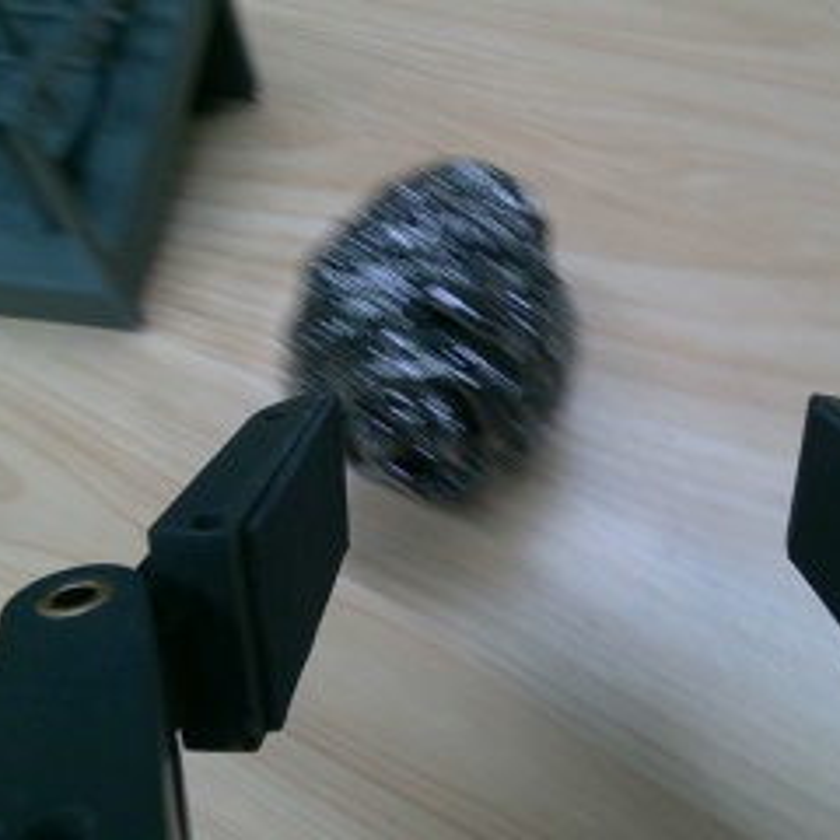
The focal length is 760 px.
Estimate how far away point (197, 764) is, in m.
0.135
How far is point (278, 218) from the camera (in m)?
0.206
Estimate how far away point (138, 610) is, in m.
0.060
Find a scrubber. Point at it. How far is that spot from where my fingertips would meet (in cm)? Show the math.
Where the fingertips would meet: pixel (566, 463), depth ~ 11.2 cm
Scrubber: pixel (442, 351), depth ~ 13.0 cm
Ahead = object depth - fingertip depth = 13.0 - 11.2 = 1.8 cm
Right of the fingertips ~ -2.0 cm
Down from the fingertips ~ -1.8 cm
Distance = sqrt(ahead**2 + right**2 + down**2) = sqrt(1.8**2 + (-2.0)**2 + (-1.8)**2) = 3.2 cm
